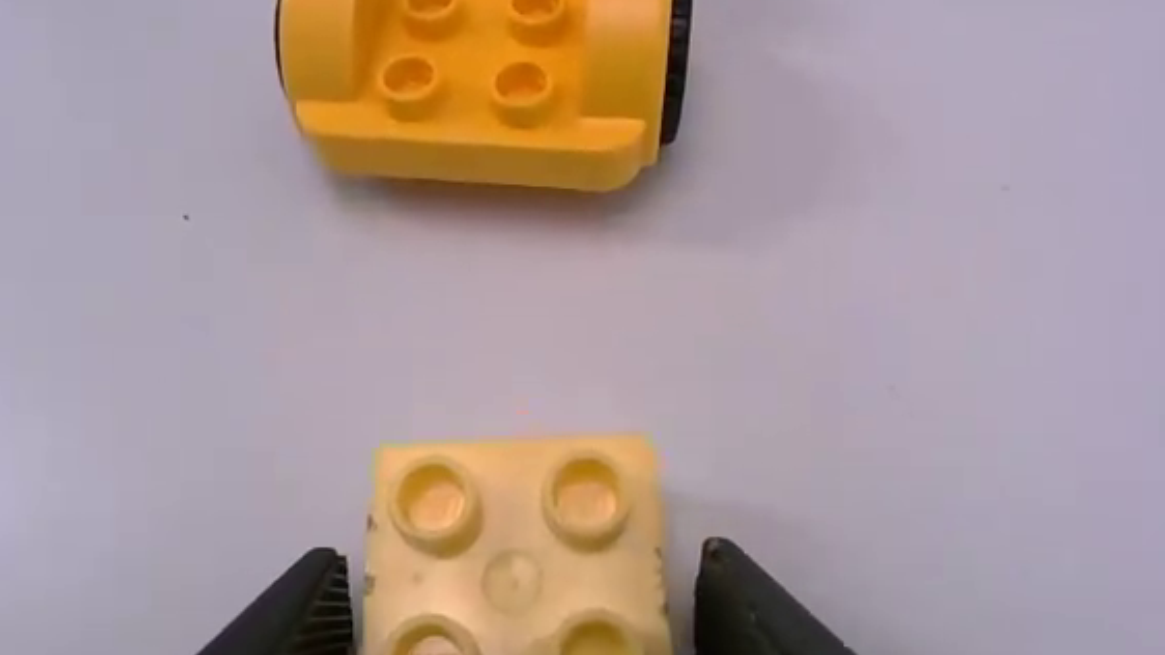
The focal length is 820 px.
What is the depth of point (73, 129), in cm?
14.7
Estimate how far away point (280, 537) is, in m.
0.108
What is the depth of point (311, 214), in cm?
13.4
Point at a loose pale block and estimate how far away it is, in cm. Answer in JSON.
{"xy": [513, 604], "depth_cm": 8.4}
